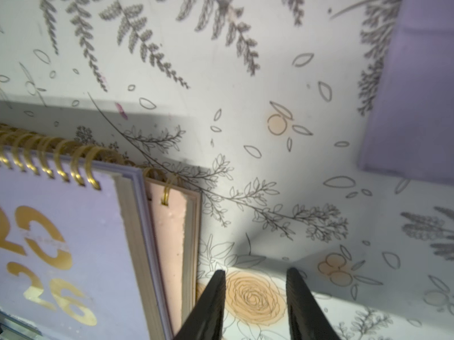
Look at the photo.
[request] Sliding the camera sideways to centre the lilac calendar at (52, 235), which way should it move, right or left?
[reply] left
[request] Is the lilac calendar at (52, 235) in the direction the gripper goes when it moves left in the camera image?
[reply] yes
